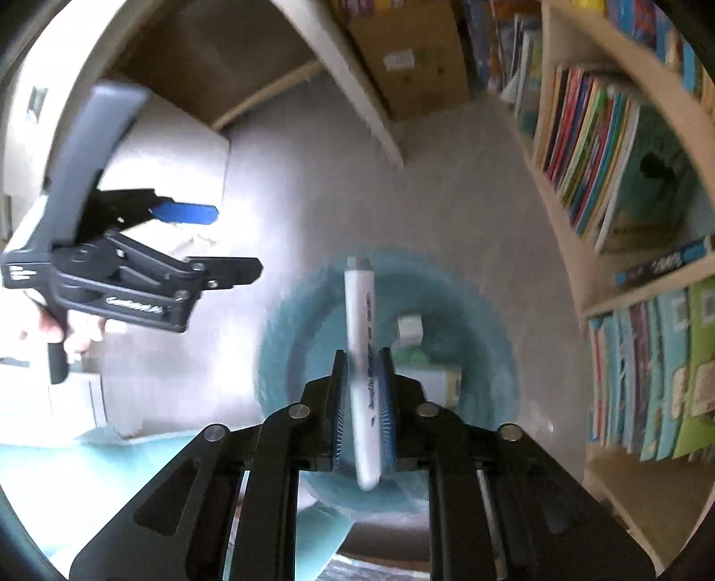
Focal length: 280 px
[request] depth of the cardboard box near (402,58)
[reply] 14.3 inches.
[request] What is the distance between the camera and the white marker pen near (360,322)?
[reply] 4.7 inches.
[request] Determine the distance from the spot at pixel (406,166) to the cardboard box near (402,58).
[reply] 9.1 inches.
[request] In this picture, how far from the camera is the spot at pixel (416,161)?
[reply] 20.0 inches.
